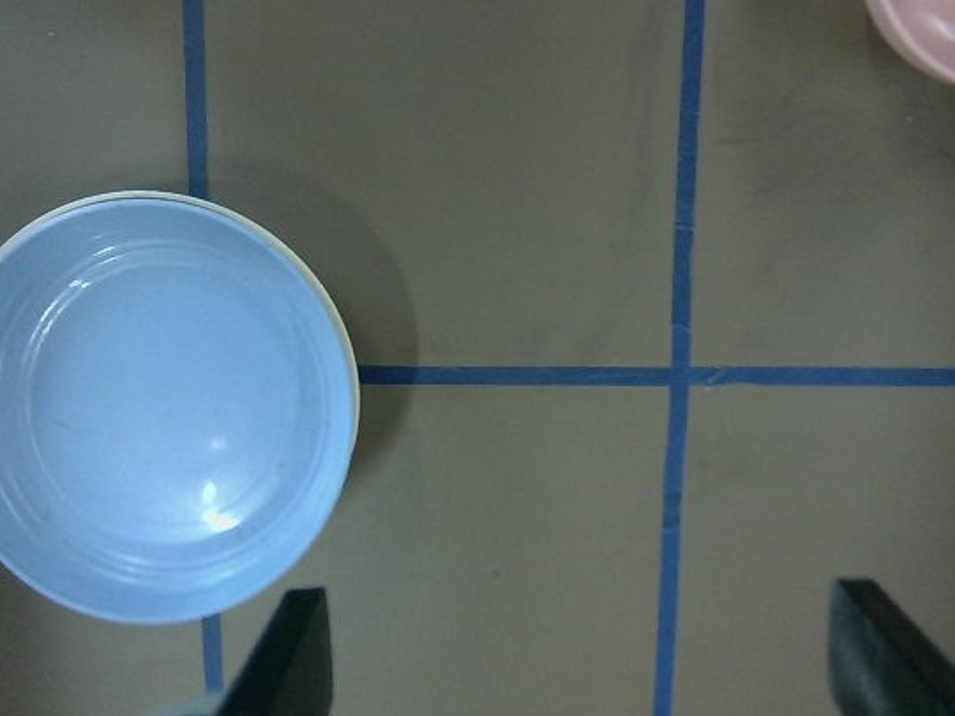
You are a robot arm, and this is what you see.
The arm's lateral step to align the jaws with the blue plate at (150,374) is 19.8 centimeters to the left.
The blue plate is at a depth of 41.7 centimeters.
